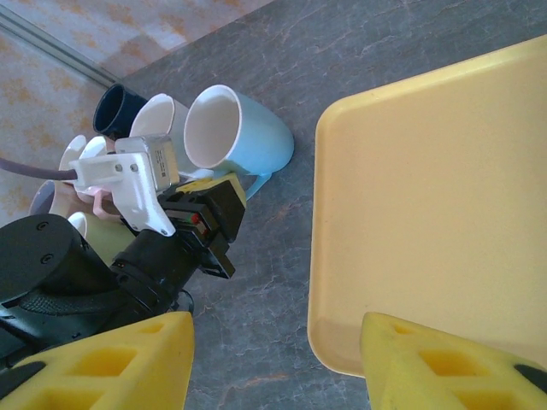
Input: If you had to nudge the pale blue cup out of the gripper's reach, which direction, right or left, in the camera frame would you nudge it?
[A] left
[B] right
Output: A
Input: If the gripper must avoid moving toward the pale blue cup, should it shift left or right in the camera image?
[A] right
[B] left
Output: A
